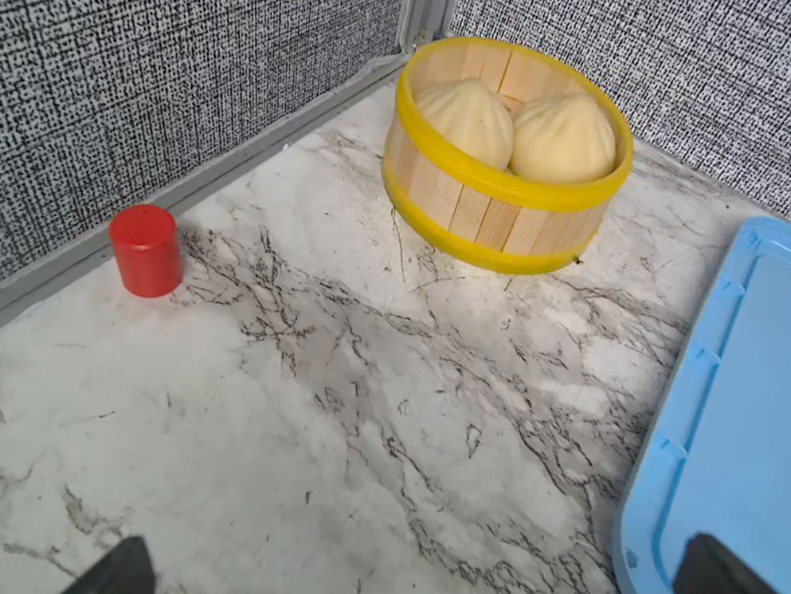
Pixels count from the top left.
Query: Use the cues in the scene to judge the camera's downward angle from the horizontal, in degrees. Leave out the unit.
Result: 51
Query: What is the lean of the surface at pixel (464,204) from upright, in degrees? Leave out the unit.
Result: 1
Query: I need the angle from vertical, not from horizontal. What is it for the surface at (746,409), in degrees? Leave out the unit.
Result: 89
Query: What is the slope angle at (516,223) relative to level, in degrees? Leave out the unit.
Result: 89
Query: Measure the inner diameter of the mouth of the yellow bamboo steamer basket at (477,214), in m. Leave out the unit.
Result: 0.15
